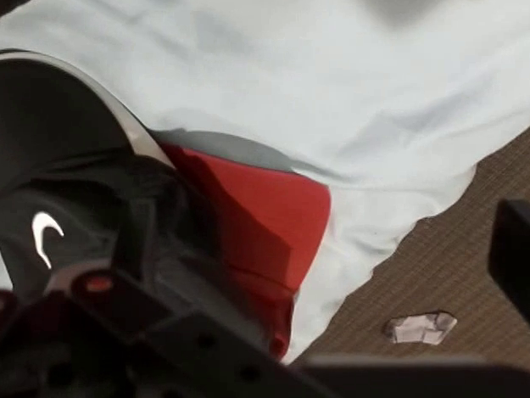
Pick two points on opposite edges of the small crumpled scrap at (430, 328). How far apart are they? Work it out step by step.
Physical size ≈ 17.1 cm
Endpoints: (386, 336), (455, 324)
Size in the image = sqrt((455 - 386)^2 + (336 - 324)^2) = 70 px
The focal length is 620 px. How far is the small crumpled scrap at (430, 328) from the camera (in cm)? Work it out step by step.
Depth = focal length * physical size / size in the image = 620 * 17.1 / 70 = 151.5 cm
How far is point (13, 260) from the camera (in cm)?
35.3
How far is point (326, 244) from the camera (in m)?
0.416
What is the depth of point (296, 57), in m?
0.334
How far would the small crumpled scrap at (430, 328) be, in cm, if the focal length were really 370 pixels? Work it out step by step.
Depth = focal length * physical size / size in the image = 370 * 17.1 / 70 = 90.4 cm
